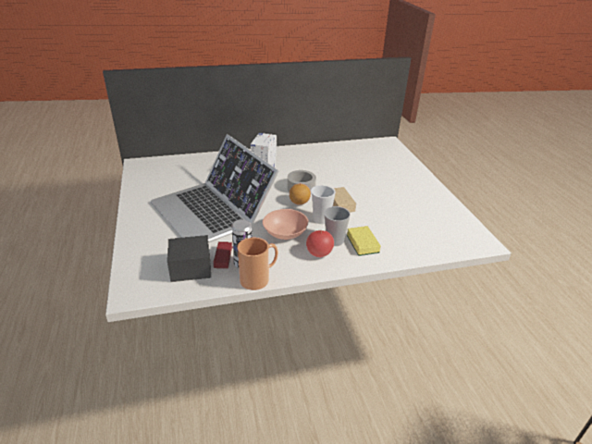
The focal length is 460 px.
For this image, determine the depth of the sponge near column 363, row 240. In m, please. Answer in JSON.
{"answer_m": 1.34}
For this image, determine the depth of the block near column 223, row 254. In m, please. Answer in JSON.
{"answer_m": 1.28}
For this image, determine the depth of the mug near column 254, row 265. In m, please. Answer in JSON.
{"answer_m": 1.15}
For this image, determine the depth of the cup near column 321, row 202. In m, please. Answer in JSON.
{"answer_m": 1.40}
